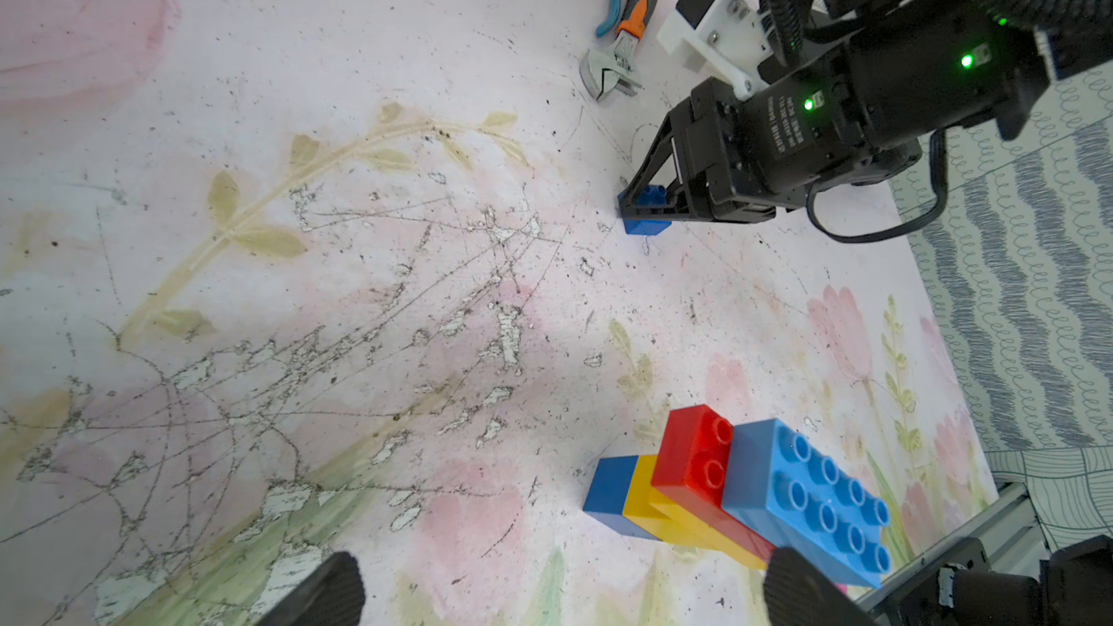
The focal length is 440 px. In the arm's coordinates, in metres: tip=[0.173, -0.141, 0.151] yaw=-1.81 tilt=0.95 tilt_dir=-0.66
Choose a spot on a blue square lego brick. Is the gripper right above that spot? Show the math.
Blue square lego brick: pixel (790, 494)
Spot straight below the gripper: (418, 539)
Error right in the picture ≈ 0.089 m
Error up in the picture ≈ 0.016 m
Picture right, in the arm's axes = (cos(yaw), sin(yaw)) = (cos(-1.81), sin(-1.81)) = (-0.237, -0.972)
Picture up, in the arm's axes = (-sin(yaw), cos(yaw)) = (0.972, -0.237)
Move = error right * picture right + error up * picture up = 0.089 * (-0.237, -0.972) + 0.016 * (0.972, -0.237) = (-0.006, -0.090) m
New position = tip + move = (0.173, -0.141) + (-0.006, -0.090) = (0.167, -0.231) m
Length of the move = sqrt((-0.006)^2 + (-0.090)^2) = 0.090 m
Lined up (within 0.02 m)? 0.090 >= 0.02, so no
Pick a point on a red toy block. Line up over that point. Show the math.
Red toy block: pixel (691, 467)
Spot straight below the gripper: (418, 539)
Error right in the picture ≈ 0.070 m
Error up in the picture ≈ 0.026 m
Picture right, in the arm's axes = (cos(yaw), sin(yaw)) = (cos(-1.81), sin(-1.81)) = (-0.237, -0.972)
Picture up, in the arm's axes = (-sin(yaw), cos(yaw)) = (0.972, -0.237)
Move = error right * picture right + error up * picture up = 0.070 * (-0.237, -0.972) + 0.026 * (0.972, -0.237) = (0.009, -0.074) m
New position = tip + move = (0.173, -0.141) + (0.009, -0.074) = (0.182, -0.215) m
Length of the move = sqrt(0.009^2 + (-0.074)^2) = 0.075 m
Lined up already (within 0.02 m)? 0.075 >= 0.02, so no
